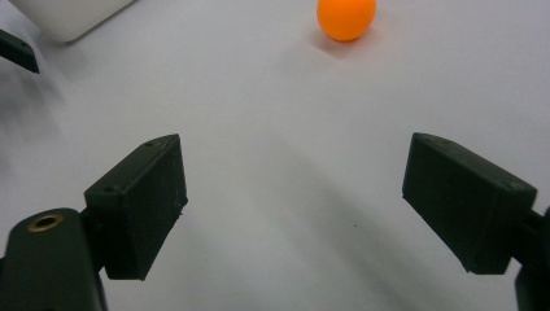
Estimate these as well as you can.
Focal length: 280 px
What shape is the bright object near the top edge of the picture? Round, like a sphere.
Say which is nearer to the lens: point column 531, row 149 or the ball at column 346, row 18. point column 531, row 149
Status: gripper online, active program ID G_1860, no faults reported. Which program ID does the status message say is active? The active program ID is G_1860.
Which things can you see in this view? I can see an orange ball, two black gripper fingers, part of a pale container and a dark object at the left edge, all over a pale surface.
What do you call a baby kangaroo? A baby kangaroo is called a joey.
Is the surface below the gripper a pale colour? Yes, it's pale.
